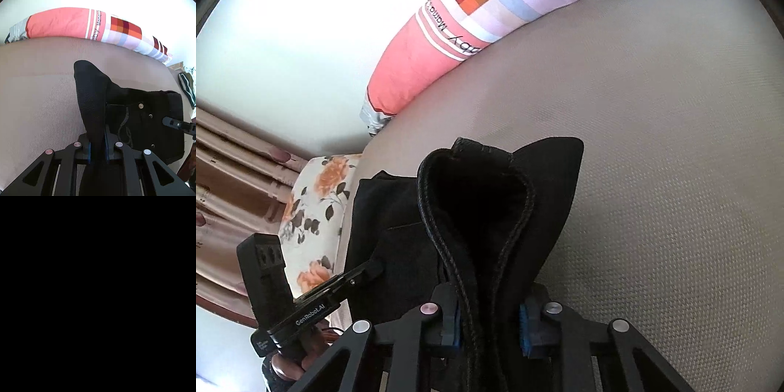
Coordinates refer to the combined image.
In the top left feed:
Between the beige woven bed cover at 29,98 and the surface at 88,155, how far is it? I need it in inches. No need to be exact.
about 8 inches
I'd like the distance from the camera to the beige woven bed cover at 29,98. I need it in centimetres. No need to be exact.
about 18 centimetres
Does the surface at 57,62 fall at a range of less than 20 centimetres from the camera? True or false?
false
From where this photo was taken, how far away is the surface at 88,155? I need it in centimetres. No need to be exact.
about 7 centimetres
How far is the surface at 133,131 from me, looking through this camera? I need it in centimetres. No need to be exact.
about 13 centimetres
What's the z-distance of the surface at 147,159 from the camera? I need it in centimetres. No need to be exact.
about 6 centimetres
